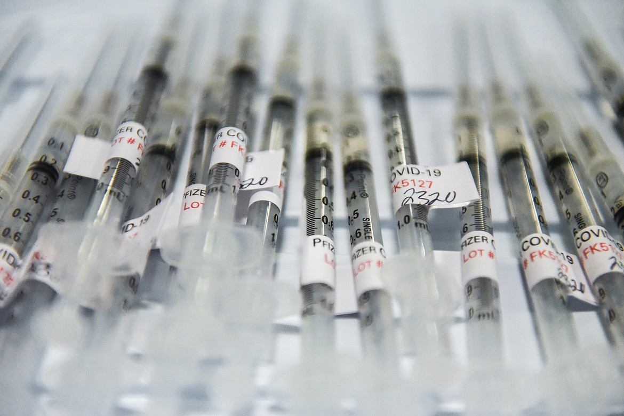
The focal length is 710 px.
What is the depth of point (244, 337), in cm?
11.0
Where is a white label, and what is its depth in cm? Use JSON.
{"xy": [432, 186], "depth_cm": 13.3}
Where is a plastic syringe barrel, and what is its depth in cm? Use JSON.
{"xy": [528, 223], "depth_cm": 13.1}
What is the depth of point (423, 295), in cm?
11.3
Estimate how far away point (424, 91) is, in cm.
17.2
